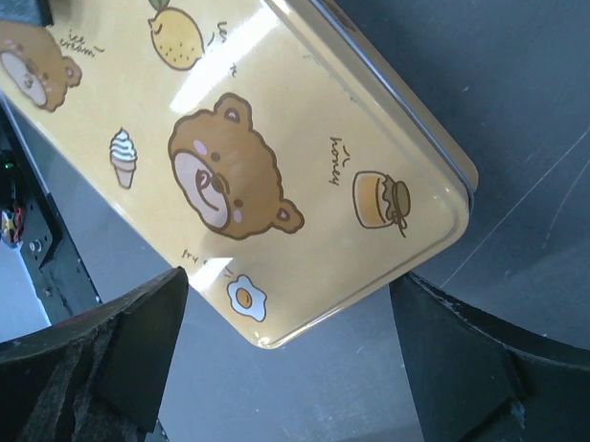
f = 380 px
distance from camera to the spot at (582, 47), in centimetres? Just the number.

12.9

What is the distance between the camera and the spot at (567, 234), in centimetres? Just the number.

13.9

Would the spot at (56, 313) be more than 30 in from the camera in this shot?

no

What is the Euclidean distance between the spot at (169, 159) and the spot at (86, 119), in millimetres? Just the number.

41

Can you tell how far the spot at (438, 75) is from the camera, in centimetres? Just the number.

15.8

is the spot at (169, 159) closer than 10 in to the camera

yes

